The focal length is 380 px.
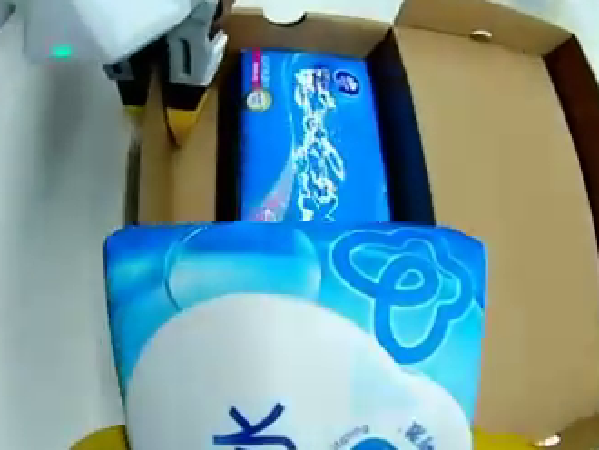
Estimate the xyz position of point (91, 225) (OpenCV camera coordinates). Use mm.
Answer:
(-153, -2, 254)

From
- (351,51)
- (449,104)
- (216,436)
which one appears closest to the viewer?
(216,436)

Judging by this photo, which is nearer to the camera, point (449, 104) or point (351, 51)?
point (449, 104)

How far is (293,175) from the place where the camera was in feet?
0.76

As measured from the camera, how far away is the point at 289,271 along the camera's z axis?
0.254 feet

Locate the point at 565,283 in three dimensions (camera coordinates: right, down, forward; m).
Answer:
(0.179, 0.036, 0.211)

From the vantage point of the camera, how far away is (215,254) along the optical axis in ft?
0.26

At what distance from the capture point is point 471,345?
0.252 ft

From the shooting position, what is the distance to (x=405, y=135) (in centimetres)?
23.4

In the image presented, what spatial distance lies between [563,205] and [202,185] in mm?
264

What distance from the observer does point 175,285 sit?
3.01 inches

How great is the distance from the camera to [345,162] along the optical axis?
240mm

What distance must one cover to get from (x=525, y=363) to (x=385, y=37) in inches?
9.32

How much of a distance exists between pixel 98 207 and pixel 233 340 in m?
0.24

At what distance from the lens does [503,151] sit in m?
0.23

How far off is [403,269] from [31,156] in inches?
12.05

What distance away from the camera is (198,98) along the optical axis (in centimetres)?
22.9

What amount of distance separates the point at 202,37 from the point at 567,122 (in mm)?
277

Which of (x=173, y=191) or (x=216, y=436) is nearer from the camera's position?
(x=216, y=436)

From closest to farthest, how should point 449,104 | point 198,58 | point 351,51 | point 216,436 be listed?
point 216,436 < point 198,58 < point 449,104 < point 351,51

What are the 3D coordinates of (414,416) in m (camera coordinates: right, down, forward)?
(0.024, 0.038, 0.068)

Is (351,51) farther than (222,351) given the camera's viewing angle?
Yes

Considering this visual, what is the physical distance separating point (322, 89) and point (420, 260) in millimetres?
198
